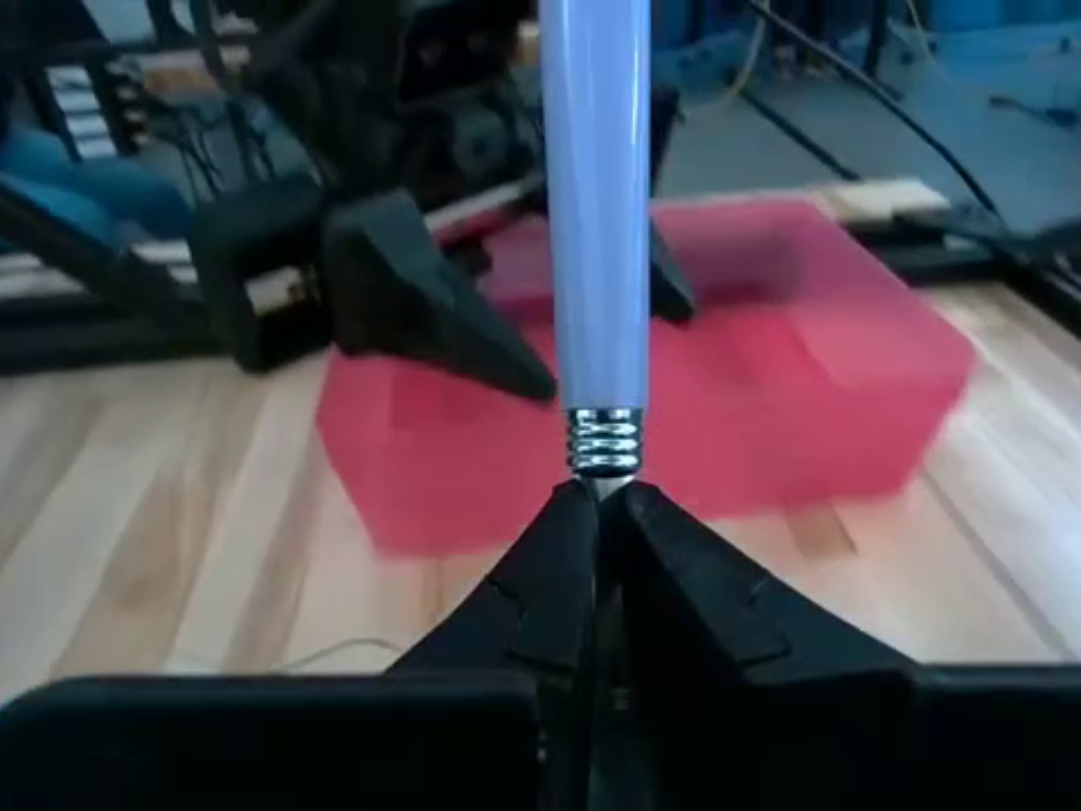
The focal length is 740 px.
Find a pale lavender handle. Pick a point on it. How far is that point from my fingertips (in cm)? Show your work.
Where the fingertips would meet: pixel (622, 523), depth ≈ 10.9 cm
Pale lavender handle: pixel (602, 336), depth ≈ 10.4 cm
Forward = object depth - fingertip depth = 10.4 - 10.9 = -0.5 cm
Right of the fingertips ≈ -0.3 cm
Down from the fingertips ≈ -2.7 cm
Total distance = √(forward² + right² + down²) = √((-0.5)² + (-0.3)² + (-2.7)²) = 2.8 cm
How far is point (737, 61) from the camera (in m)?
4.14
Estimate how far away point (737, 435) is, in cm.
27.5
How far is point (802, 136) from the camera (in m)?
3.45
